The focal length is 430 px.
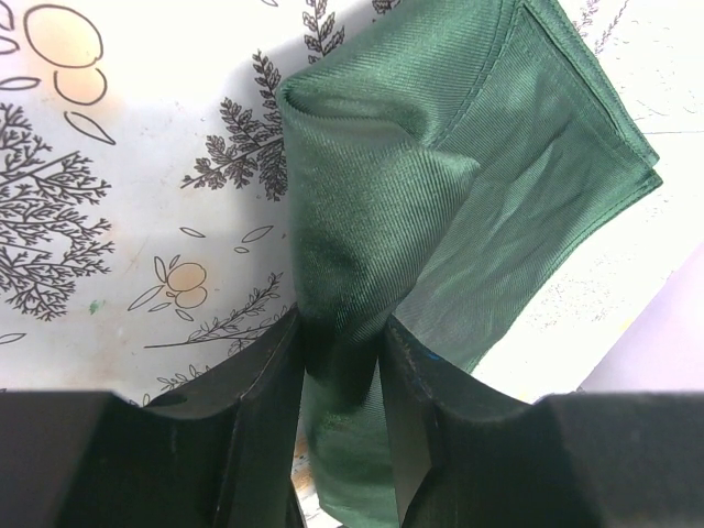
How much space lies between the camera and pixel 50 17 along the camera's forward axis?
0.069 meters

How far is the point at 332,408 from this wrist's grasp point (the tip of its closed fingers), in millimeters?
37

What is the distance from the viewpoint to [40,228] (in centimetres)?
8.7

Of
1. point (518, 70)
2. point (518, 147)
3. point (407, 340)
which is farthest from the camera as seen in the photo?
point (518, 147)

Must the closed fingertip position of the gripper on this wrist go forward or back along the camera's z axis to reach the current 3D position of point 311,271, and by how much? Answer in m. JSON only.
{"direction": "back", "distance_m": 0.031}

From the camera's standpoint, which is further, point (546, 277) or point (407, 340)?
point (546, 277)

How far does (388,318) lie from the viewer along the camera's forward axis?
13.3cm

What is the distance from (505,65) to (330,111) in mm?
62

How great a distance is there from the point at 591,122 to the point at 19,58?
184mm

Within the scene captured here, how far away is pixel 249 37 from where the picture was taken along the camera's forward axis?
0.087m

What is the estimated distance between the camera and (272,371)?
0.090 metres

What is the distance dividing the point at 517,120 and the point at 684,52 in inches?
4.30

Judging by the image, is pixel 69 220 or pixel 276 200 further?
pixel 276 200

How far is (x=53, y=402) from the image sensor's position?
3.3cm

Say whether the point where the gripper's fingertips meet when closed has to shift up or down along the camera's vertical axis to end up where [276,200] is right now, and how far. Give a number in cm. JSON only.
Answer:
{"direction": "up", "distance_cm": 3.6}

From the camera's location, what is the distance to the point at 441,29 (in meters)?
0.107

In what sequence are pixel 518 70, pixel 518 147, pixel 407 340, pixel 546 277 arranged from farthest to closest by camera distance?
pixel 546 277
pixel 518 147
pixel 518 70
pixel 407 340

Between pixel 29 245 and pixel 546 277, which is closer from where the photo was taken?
pixel 29 245

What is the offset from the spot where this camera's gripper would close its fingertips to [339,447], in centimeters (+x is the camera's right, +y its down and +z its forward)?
(0.0, 6.0, 3.7)

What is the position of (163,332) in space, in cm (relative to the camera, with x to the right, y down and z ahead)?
(-5.1, 1.8, 12.2)

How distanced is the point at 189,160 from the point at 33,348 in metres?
0.060

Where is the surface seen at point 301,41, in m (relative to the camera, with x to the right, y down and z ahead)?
(-0.009, -0.050, 0.094)

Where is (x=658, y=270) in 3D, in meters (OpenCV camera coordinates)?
(0.302, 0.002, 0.409)

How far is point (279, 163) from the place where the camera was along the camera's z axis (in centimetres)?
11.0

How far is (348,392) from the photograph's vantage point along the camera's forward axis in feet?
0.500

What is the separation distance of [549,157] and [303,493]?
0.220 m
